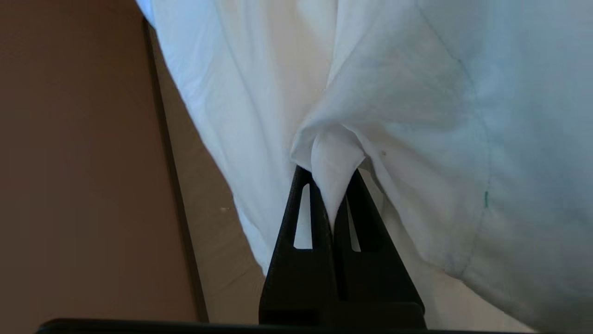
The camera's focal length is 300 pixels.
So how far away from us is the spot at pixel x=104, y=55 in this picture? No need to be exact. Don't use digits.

one hundred fifty-six centimetres

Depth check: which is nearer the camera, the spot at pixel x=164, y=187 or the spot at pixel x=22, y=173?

the spot at pixel x=22, y=173

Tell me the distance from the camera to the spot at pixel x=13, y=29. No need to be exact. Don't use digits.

one hundred twenty centimetres

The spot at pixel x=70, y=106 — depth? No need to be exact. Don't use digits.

one hundred nineteen centimetres

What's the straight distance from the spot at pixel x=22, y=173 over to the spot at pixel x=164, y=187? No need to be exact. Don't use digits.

forty-nine centimetres

